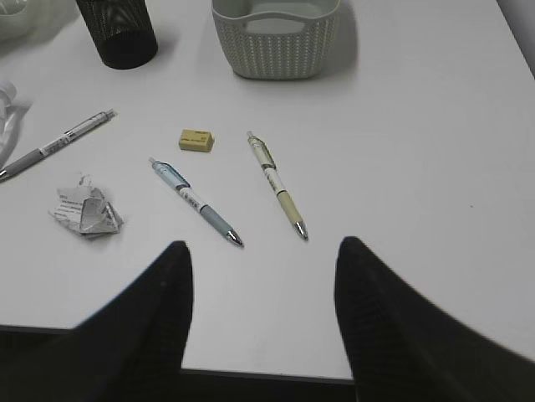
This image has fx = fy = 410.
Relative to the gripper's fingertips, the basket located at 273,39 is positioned 0.017 metres right, 0.032 metres up and 0.377 metres forward.
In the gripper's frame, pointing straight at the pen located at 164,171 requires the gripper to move down.
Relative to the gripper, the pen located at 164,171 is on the left.
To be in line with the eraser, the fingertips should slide 0.065 metres left.
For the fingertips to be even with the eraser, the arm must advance 0.324 metres.
